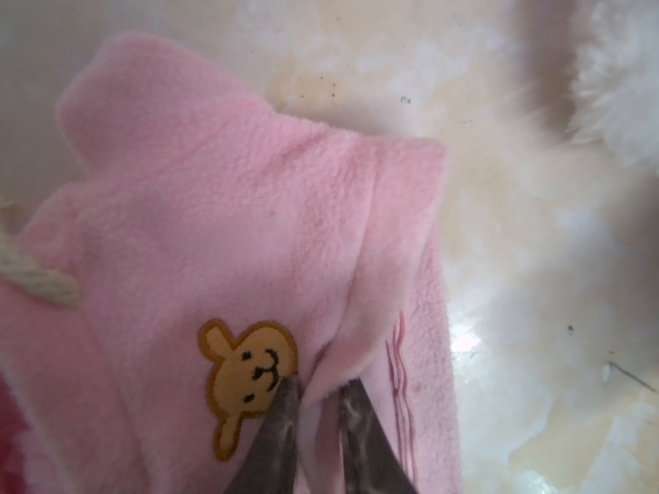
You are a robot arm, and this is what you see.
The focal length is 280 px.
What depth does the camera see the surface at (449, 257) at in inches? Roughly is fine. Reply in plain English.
Its depth is about 4 in.
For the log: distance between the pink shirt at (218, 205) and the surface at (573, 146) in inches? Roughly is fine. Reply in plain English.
I'd say 5 in.
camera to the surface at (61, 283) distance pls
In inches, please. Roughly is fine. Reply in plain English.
The depth is 3 in.
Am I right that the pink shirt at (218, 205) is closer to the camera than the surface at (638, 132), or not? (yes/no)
yes
